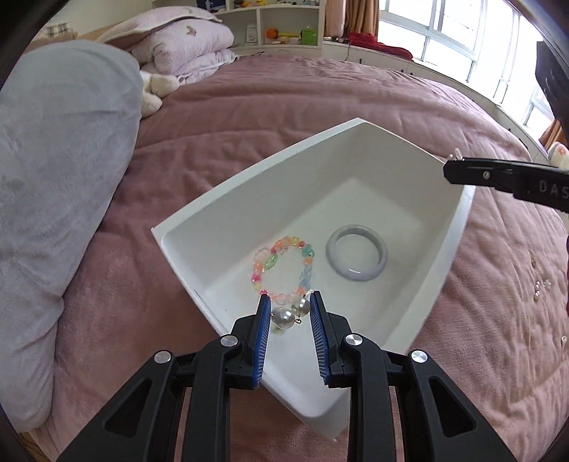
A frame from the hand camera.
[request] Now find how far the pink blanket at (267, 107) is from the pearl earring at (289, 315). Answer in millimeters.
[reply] 438
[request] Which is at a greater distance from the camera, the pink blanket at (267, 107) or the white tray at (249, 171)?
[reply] pink blanket
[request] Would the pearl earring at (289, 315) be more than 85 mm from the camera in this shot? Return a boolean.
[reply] True
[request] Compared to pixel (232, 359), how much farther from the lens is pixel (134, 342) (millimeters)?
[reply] 104
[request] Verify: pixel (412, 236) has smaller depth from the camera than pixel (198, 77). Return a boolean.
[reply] True
